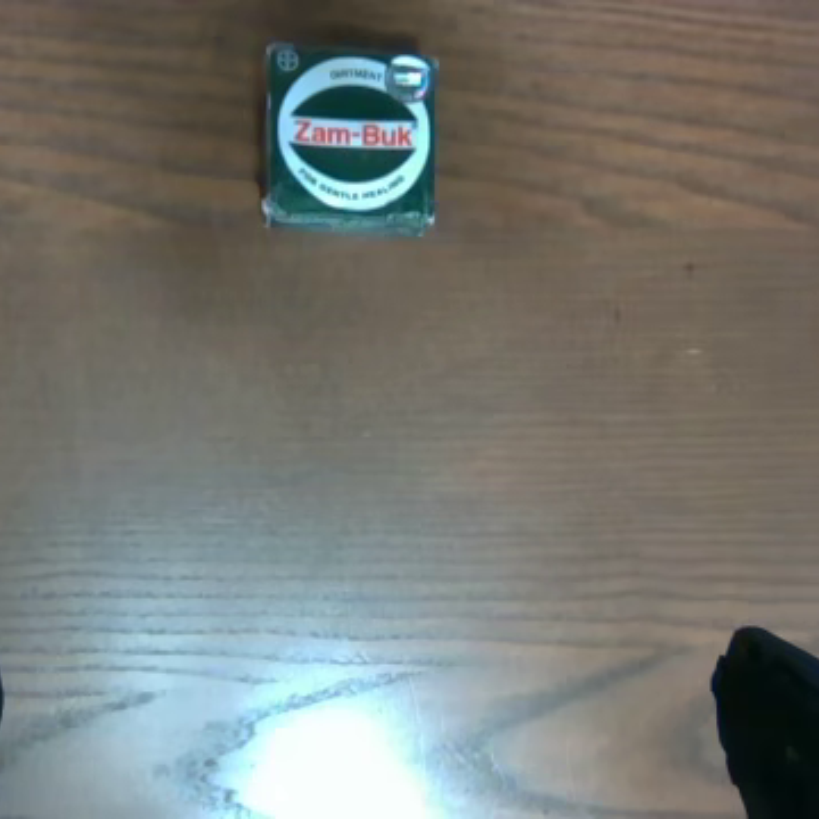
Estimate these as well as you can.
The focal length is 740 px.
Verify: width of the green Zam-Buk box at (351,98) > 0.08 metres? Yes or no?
No

